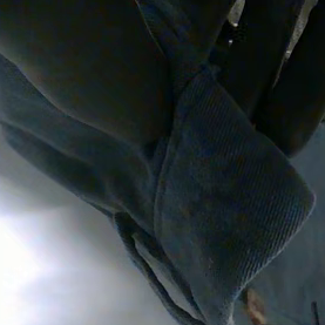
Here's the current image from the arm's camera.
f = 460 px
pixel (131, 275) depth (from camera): 273 millimetres.
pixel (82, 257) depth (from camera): 266 millimetres.
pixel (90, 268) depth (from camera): 264 millimetres.
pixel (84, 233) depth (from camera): 275 millimetres.
